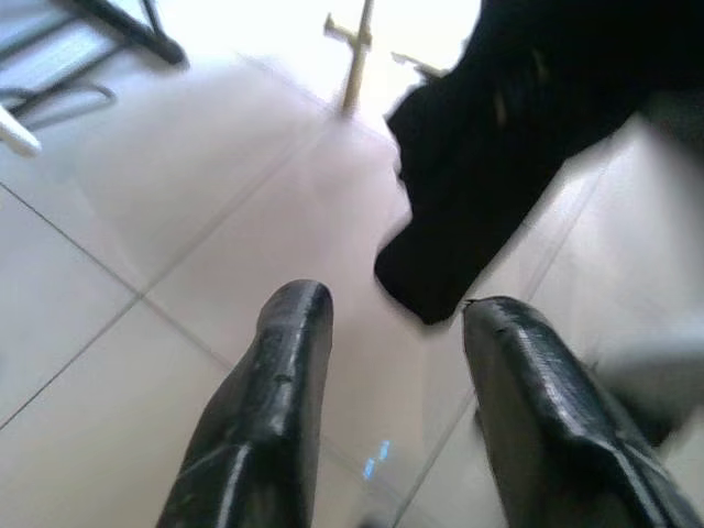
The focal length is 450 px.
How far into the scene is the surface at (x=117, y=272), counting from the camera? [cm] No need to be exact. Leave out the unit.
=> 81
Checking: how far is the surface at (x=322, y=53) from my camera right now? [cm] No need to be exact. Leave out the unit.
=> 107
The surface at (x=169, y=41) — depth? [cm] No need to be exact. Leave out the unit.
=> 98
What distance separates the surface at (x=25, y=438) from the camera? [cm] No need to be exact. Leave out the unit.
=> 68
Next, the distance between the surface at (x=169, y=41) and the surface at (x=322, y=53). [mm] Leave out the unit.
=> 339
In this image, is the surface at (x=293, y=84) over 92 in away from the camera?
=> no
